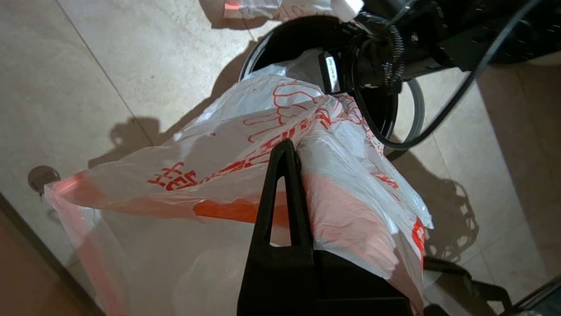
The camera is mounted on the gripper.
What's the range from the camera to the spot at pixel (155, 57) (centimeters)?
That's 66.6 cm.
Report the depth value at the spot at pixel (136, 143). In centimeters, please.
Its depth is about 68.2 cm.
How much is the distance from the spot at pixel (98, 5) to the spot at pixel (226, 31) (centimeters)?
I get 25.4 cm.
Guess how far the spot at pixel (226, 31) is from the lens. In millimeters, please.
Roughly 694 mm.
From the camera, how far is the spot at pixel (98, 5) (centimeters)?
Maybe 62.6 cm.
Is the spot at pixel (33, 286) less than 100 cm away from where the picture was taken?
Yes
